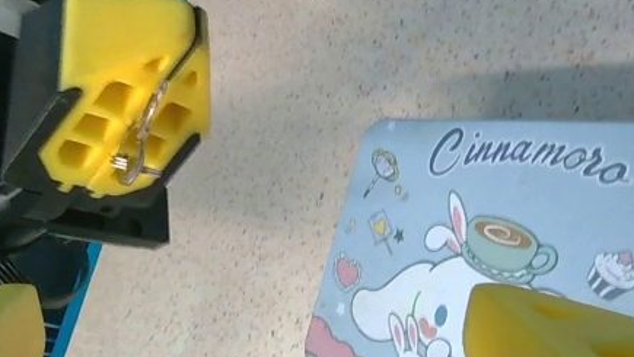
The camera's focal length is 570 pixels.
On the horizontal axis of the image, the tin near (532, 226) is positioned relative to the gripper on the right.
The position of the tin near (532, 226), relative to the key near (143, 137) in the camera's left/right, up/down and forward/back directions, is 14 cm to the right, 4 cm down and 4 cm forward.
